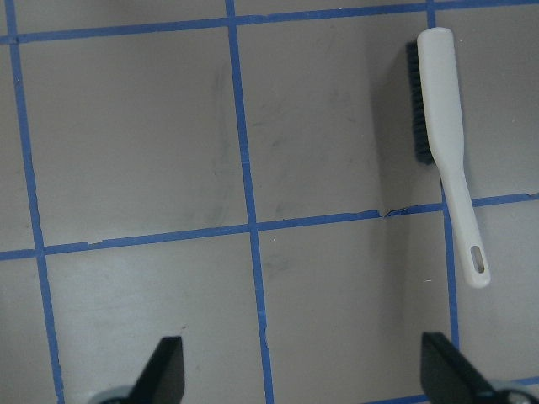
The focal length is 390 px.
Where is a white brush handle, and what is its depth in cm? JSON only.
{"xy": [434, 41], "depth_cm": 42.1}
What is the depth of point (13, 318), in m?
0.449
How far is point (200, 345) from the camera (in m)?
0.468
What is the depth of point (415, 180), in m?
0.477
